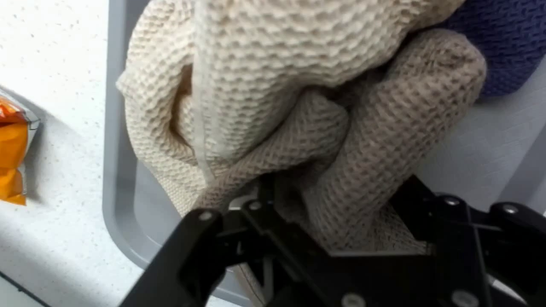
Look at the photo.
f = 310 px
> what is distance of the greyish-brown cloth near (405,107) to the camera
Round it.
11 cm
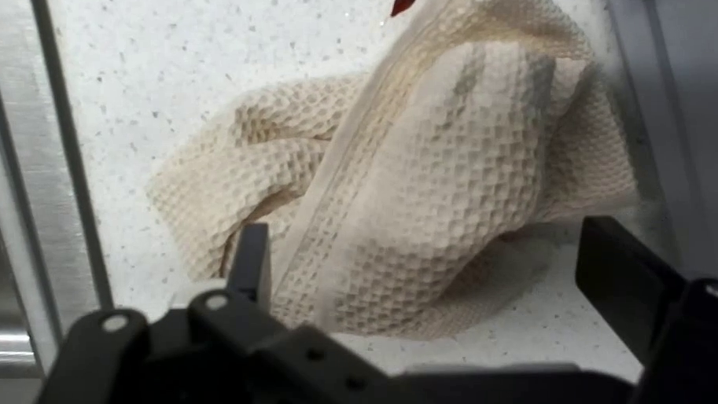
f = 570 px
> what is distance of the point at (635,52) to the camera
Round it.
22 cm
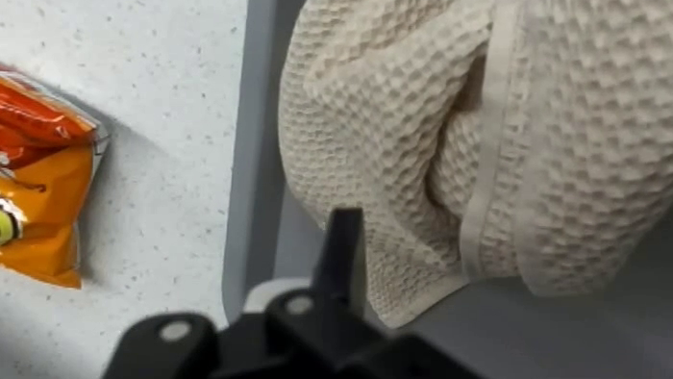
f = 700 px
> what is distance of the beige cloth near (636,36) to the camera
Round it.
14 cm
